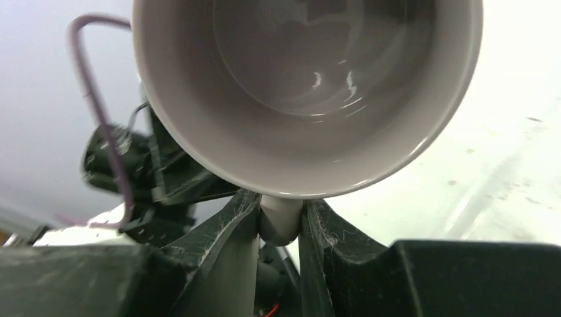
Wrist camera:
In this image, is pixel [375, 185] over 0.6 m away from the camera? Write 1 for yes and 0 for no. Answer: 0
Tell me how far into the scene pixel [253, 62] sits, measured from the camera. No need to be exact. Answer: 15 cm
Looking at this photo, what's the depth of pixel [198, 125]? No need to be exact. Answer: 11 cm
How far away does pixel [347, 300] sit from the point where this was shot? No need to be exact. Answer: 5 cm
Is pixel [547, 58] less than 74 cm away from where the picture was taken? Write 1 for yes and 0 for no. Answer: 1
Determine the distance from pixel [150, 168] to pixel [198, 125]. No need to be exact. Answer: 22 cm
